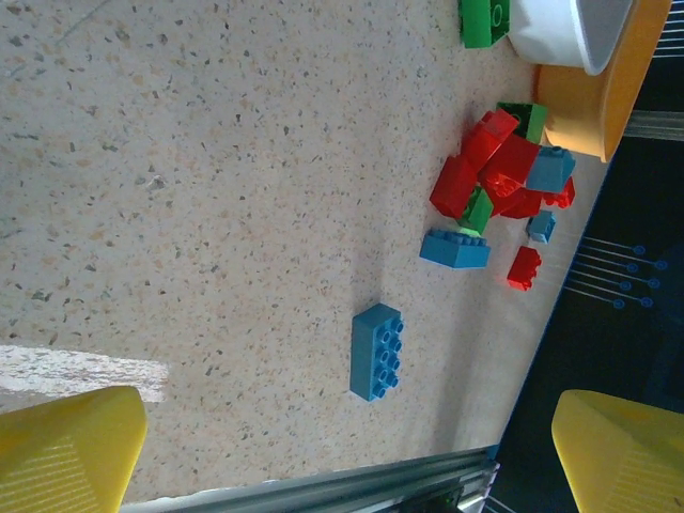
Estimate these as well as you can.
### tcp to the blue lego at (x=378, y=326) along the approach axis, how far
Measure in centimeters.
16.1 centimeters forward.

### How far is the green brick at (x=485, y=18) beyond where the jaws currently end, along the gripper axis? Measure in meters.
About 0.245 meters.

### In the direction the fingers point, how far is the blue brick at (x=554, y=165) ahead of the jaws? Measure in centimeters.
30.0 centimeters in the pointing direction.

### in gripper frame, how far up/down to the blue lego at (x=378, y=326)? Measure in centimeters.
Move 9.6 centimeters down.

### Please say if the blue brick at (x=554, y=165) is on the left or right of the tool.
Pretty sure it's right.

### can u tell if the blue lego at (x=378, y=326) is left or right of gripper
The answer is right.

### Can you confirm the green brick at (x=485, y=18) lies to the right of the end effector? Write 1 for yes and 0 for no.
1

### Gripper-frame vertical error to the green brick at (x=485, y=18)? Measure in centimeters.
Shift 8.9 centimeters up.

